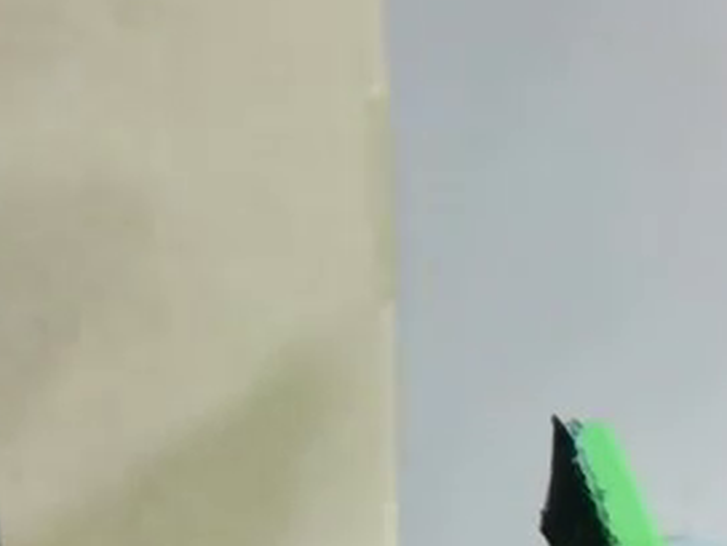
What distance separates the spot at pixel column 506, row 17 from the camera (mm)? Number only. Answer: 368
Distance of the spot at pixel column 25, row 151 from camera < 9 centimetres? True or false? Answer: false
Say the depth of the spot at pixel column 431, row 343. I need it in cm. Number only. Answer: 36.7
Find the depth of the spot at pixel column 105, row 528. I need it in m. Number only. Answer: 0.133
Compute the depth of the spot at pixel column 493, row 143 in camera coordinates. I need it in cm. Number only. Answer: 37.1
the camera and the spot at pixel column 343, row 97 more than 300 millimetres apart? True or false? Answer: false
